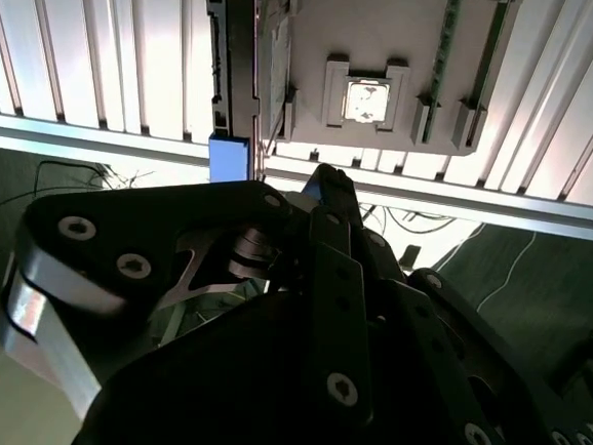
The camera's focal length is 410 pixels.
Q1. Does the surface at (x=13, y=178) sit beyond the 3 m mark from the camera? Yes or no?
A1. no

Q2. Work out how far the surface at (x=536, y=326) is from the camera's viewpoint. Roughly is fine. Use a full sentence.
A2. In camera coordinates, the surface at (x=536, y=326) has a depth of 1.61 m.

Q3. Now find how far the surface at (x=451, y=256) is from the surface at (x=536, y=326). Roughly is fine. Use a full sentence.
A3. The real-world distance between the surface at (x=536, y=326) and the surface at (x=451, y=256) is approximately 0.52 m.

